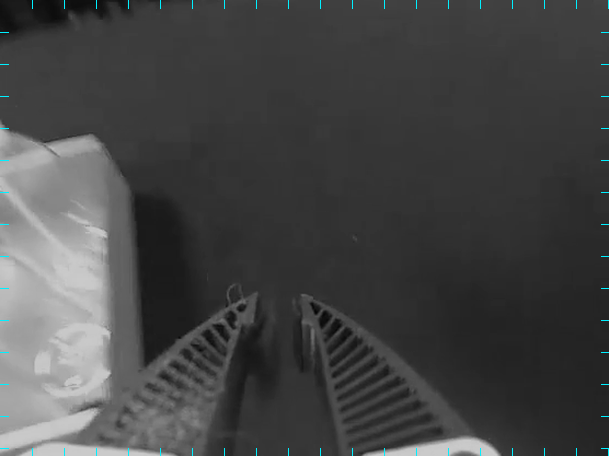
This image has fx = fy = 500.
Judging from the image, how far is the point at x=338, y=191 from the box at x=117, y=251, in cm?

12.2

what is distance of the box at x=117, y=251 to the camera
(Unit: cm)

24.7

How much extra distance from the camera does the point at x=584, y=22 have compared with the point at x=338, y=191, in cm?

4.7

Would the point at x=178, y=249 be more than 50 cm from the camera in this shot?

No.

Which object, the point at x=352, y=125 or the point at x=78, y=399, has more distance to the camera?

point at x=352, y=125

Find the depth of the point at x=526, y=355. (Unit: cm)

23.3

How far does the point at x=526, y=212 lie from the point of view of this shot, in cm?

26.6

